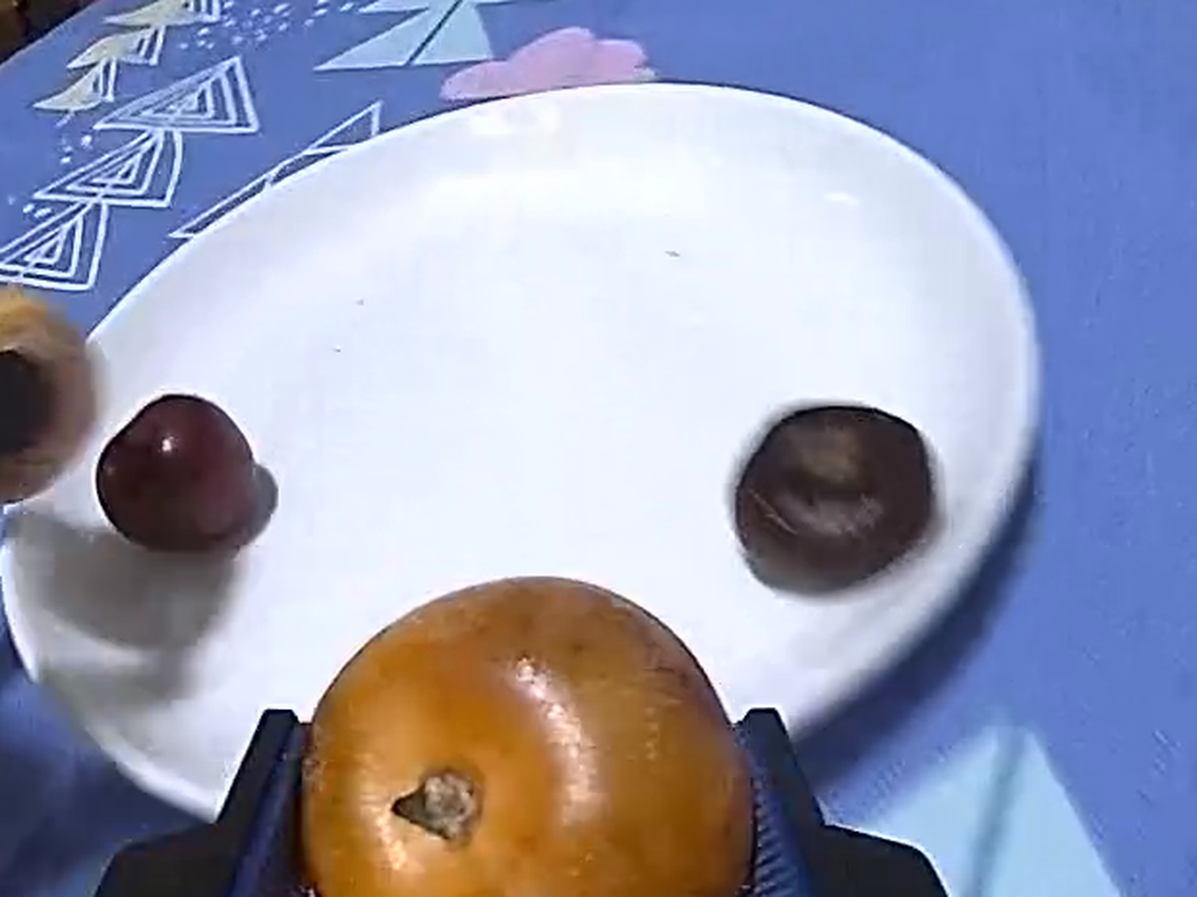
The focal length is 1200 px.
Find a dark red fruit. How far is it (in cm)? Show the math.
Position in the image: (176, 472)
Edge pixels: (129, 540), (240, 429)
Span in pixels = √((240 - 129)² + (540 - 429)²) = 157 px
Real span ≈ 3.9 cm
Distance = focal length · real span / span in pixels = 1200 · 3.9 / 157 = 29.8 cm
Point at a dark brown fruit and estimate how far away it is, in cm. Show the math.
Position in the image: (834, 497)
Edge pixels: (731, 502), (936, 502)
Span in pixels = 936 - 731 = 205 px
Real span ≈ 4.2 cm
Distance = focal length · real span / span in pixels = 1200 · 4.2 / 205 = 24.6 cm
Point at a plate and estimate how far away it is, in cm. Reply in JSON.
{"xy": [559, 265], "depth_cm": 35.1}
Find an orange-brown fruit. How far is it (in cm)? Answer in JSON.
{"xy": [530, 801], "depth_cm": 10.1}
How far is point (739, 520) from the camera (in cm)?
24.6
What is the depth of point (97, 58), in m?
0.589
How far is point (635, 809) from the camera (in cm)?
10.0
